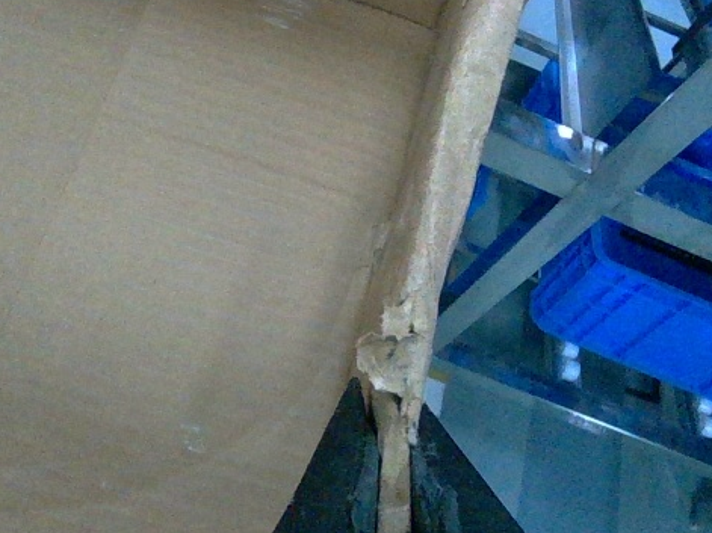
Is distance camera to the point at (x=97, y=206) smaller than 64 centimetres? Reply YES or NO. YES.
Looking from the camera, how much further away is the point at (x=603, y=148) than the point at (x=183, y=216), in centimeters? Number only. 21.9
Tell me the distance from the viewpoint to the point at (x=327, y=396). (Unit: centimeters) Number only. 25.9
What's the depth to the point at (x=337, y=53), in centimeters? Number only. 30.7
The point at (x=191, y=110) farther than the point at (x=23, y=524) by, in centimeters? Number only. 6.2
